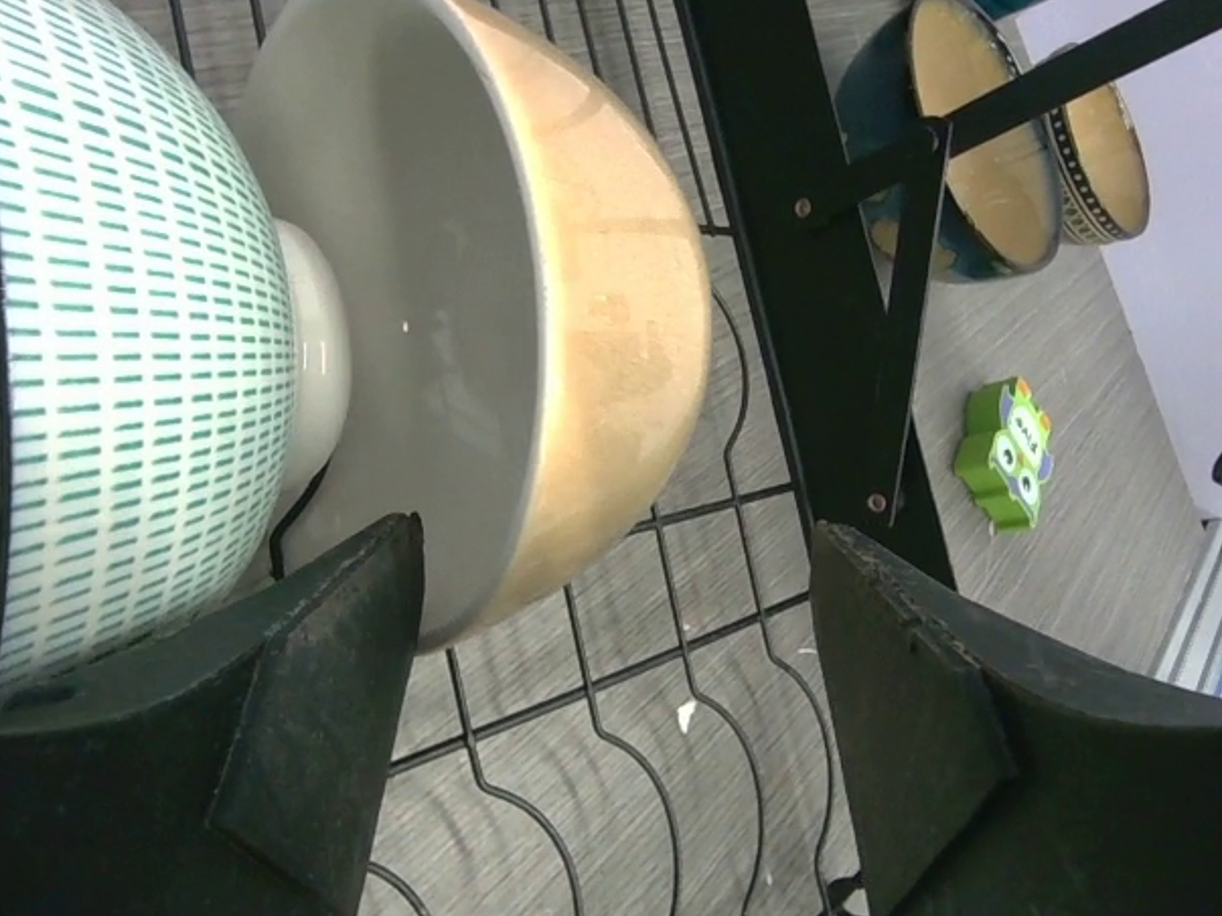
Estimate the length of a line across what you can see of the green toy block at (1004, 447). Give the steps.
True size: about 7.3 cm
Edges: (1004, 379), (1004, 529)
Size in the image = 529 - 379 = 150 px
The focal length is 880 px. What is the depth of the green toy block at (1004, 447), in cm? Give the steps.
Depth = focal length * true size / size in the image = 880 * 7.3 / 150 = 42.8 cm
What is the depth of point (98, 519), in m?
0.09
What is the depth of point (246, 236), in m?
0.11
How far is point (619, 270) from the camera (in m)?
0.13
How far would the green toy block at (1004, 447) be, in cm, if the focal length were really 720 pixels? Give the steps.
Depth = focal length * true size / size in the image = 720 * 7.3 / 150 = 35.0 cm
